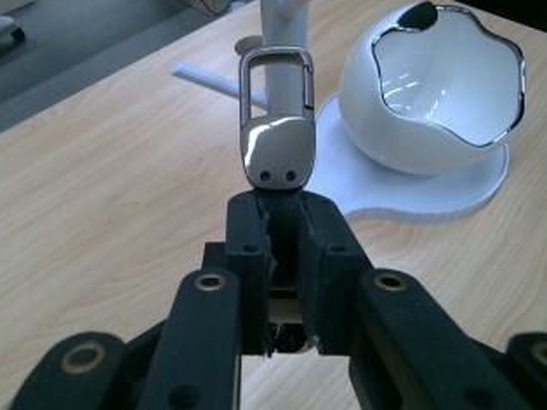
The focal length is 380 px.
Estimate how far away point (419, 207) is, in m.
0.297
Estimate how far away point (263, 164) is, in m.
0.112
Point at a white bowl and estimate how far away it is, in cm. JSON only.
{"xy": [433, 87], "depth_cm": 32.9}
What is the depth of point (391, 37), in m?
0.285
